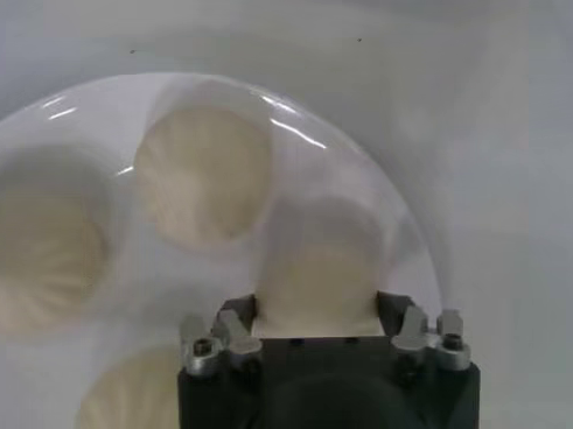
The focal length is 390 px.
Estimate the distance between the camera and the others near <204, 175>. 22.0 centimeters
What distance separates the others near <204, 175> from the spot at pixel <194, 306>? 8.3 centimeters
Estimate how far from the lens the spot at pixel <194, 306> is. 24.3 centimeters
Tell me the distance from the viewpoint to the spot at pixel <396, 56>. 27.2 centimeters
